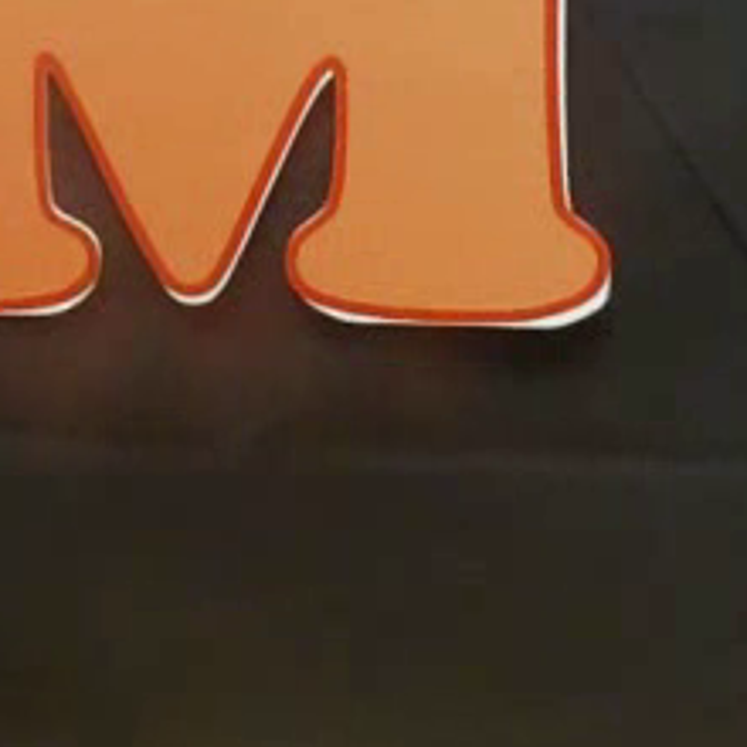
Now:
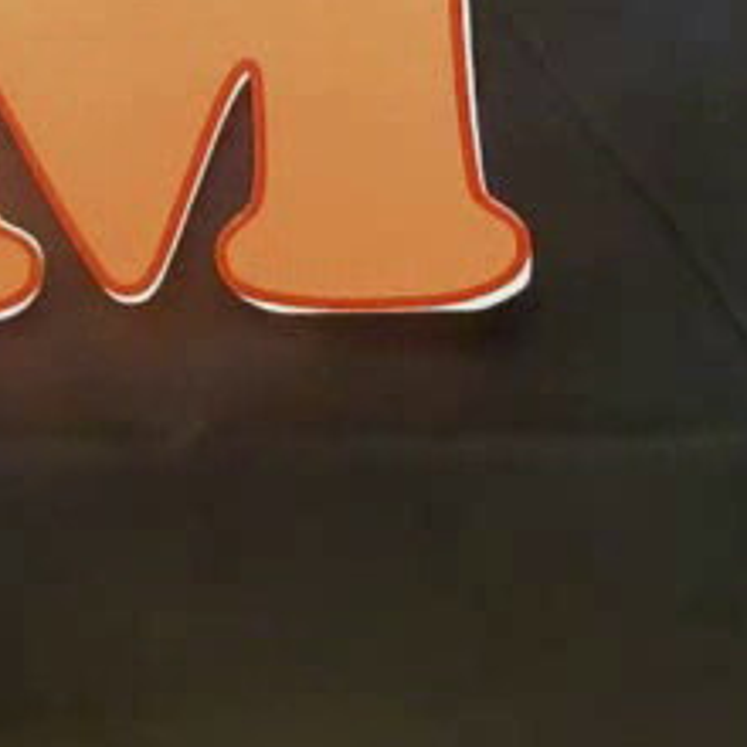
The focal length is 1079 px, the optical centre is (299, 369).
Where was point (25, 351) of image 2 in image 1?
[74, 348]
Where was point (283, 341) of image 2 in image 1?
[346, 350]
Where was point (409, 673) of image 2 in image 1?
[445, 690]
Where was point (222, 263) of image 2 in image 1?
[291, 266]
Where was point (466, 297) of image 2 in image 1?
[541, 313]
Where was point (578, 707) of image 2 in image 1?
[610, 728]
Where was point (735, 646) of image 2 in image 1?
out of view
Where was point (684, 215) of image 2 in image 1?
out of view
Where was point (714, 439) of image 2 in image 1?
out of view
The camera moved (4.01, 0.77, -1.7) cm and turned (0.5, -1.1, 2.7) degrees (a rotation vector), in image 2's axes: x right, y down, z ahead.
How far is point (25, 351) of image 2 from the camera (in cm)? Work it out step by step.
Same point in image 1: (74, 348)
Lens distortion: small
Corrected for the turn = (74, 348) rotated by (-0.5, 1.1, -2.7) degrees = (95, 368)
Disparity in x = 95 - 25 = 70 px
Pixels from centre = 95 - 299 = -204 px
Depth = (focal length * move right - pixels from centre * move ahead) / disparity = (1079 * 4.01 - (-204) * (-1.7)) / 70 = (4326.79 - 346.8) / 70 = 3979.99 / 70 = 56.9 cm
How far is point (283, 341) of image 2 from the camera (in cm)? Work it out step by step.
Same point in image 1: (346, 350)
Lens distortion: small
Corrected for the turn = (346, 350) rotated by (-0.5, 1.1, -2.7) degrees = (366, 357)
Disparity in x = 366 - 283 = 83 px
Pixels from centre = 366 - 299 = 67 px
Depth = (focal length * move right - pixels from centre * move ahead) / disparity = (1079 * 4.01 - 67 * (-1.7)) / 83 = (4326.79 - (-113.9)) / 83 = 4440.69 / 83 = 53.5 cm
